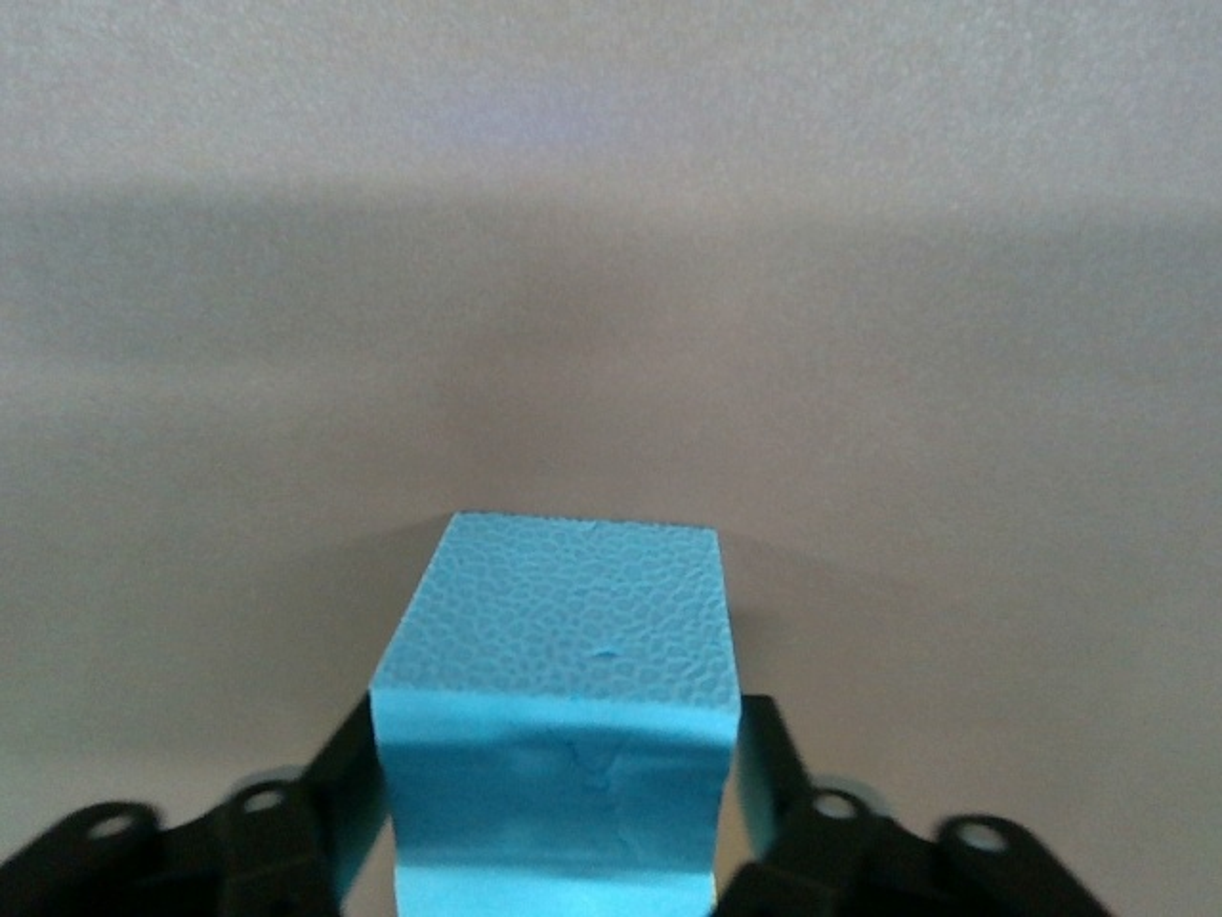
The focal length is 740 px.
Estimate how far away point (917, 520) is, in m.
0.161
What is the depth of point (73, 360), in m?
0.153
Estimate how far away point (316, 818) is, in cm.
11.0
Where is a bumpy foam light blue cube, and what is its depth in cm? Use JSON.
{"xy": [554, 688], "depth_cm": 11.6}
